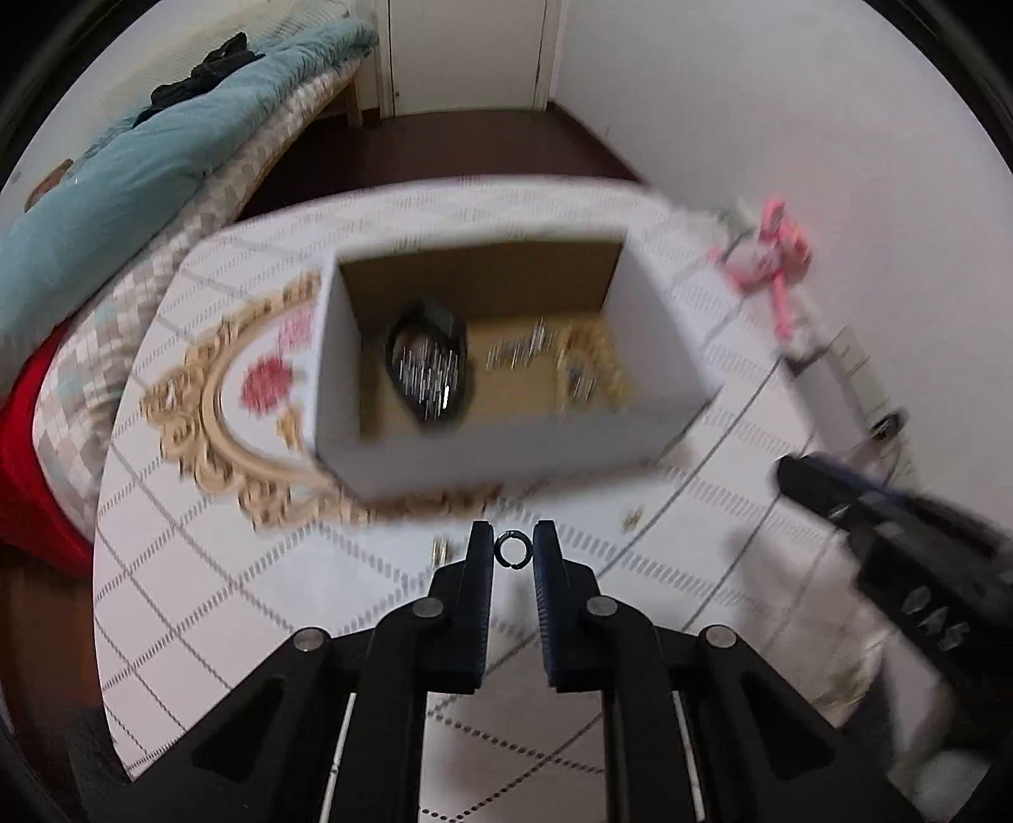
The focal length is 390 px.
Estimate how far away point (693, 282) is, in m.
0.30
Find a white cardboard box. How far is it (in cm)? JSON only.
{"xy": [487, 459], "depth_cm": 16.8}
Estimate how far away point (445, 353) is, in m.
0.22
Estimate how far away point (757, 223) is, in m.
0.65
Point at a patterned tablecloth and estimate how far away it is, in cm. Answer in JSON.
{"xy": [190, 570], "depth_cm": 16.1}
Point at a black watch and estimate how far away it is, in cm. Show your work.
Pixel: (427, 367)
Endpoints: (386, 370), (467, 356)
Apparent size = √((467 - 386)² + (370 - 356)²) = 82 px
Actual size ≈ 4.8 cm
Depth = focal length × actual size / apparent size = 390 × 4.8 / 82 = 22.8 cm
